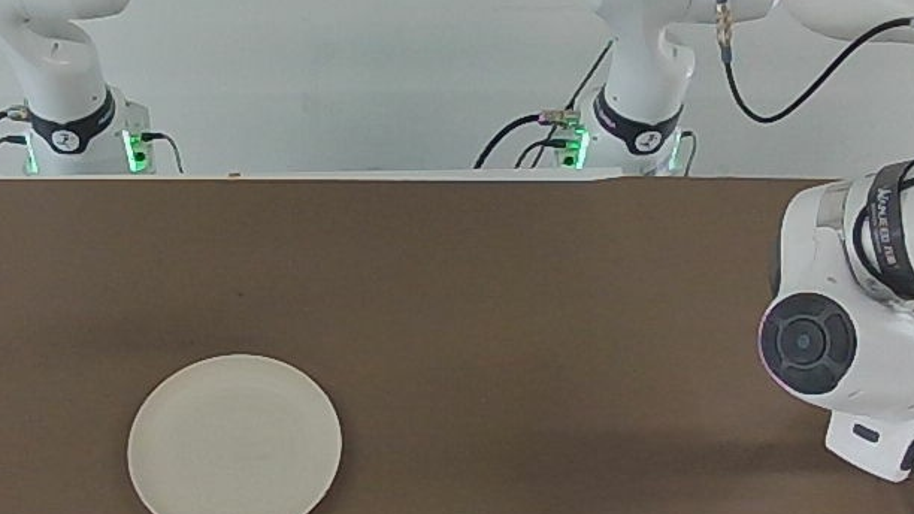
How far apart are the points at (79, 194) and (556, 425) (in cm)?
68.9
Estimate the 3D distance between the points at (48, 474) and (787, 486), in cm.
79.4
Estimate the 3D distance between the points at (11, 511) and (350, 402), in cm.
37.8
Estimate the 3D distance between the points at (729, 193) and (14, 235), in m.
0.950
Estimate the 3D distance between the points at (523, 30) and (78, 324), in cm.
113.4
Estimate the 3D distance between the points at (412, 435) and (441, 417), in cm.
4.1
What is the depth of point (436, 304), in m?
1.129
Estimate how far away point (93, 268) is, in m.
1.149
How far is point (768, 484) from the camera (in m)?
0.986
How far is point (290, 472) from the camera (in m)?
0.979
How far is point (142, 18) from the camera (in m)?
1.741
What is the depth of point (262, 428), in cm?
101.0
